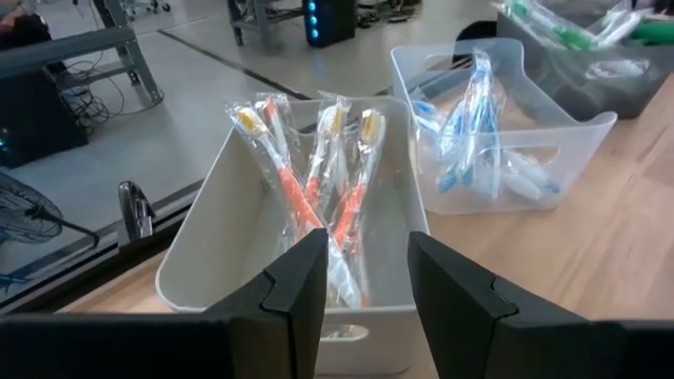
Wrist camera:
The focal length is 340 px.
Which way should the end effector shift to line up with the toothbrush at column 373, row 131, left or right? right
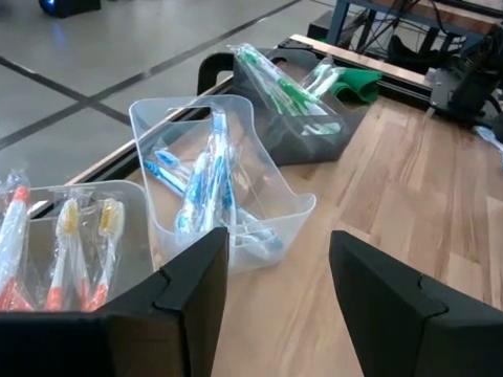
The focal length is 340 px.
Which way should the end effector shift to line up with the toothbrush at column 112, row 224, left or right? left
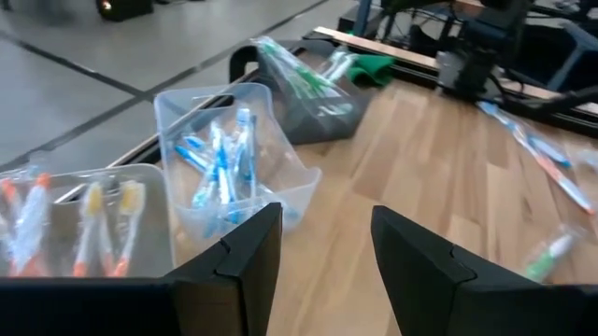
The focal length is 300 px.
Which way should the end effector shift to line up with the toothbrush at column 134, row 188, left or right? left
